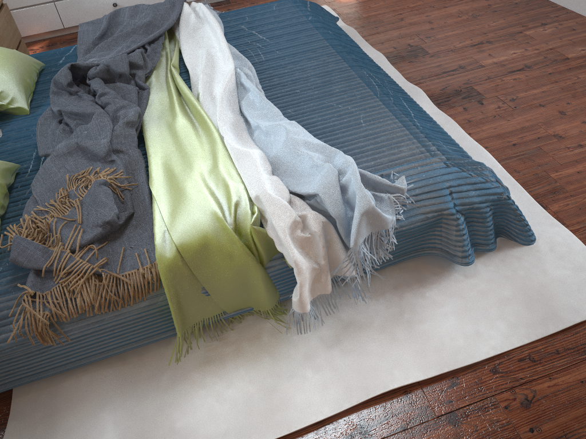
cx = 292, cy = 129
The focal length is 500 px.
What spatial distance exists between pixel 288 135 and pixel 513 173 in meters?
0.93

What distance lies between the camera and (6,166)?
1.72 metres

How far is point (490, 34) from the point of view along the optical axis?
9.60 ft

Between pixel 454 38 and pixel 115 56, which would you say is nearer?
pixel 115 56

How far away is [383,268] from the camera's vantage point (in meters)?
1.57

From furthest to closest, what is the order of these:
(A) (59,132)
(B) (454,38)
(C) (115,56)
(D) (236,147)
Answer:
(B) (454,38) → (C) (115,56) → (A) (59,132) → (D) (236,147)

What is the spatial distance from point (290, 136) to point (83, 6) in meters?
2.68

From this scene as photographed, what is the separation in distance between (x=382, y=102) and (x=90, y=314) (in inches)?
47.7

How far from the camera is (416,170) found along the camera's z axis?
5.16 feet

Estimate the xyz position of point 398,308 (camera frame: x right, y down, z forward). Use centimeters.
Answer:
(31, 53, 148)

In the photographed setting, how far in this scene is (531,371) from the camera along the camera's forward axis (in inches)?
51.7

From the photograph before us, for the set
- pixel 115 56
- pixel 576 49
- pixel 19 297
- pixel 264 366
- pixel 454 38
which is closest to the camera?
pixel 19 297

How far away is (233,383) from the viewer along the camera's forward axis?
1366 mm

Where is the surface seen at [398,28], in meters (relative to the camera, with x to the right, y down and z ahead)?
(0.66, -0.63, 3.14)

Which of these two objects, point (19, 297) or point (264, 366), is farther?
point (264, 366)

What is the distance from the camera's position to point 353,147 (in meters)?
1.70

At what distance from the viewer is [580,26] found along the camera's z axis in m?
2.89

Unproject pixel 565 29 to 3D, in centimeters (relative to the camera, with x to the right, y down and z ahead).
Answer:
(157, -57, 287)

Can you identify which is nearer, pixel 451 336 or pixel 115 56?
pixel 451 336

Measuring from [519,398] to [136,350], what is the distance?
3.50 feet

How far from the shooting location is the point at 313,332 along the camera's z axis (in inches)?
57.5

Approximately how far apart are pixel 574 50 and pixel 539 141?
0.89 m

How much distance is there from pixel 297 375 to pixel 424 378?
0.34 meters
